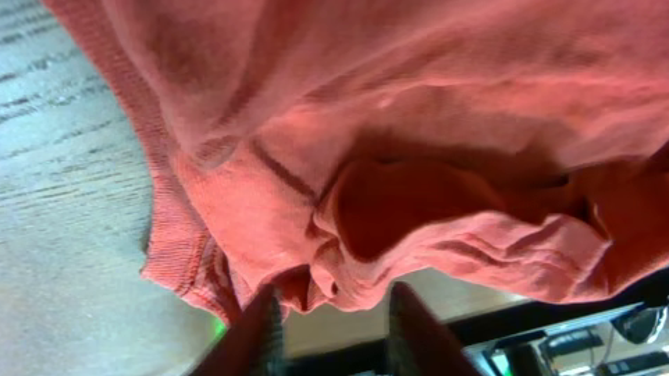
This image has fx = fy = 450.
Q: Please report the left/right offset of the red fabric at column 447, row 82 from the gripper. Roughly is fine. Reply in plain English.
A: Roughly 2cm to the right for the red fabric.
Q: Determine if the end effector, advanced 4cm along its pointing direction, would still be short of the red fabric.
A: no
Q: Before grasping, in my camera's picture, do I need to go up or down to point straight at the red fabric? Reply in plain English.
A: Nudge it up.
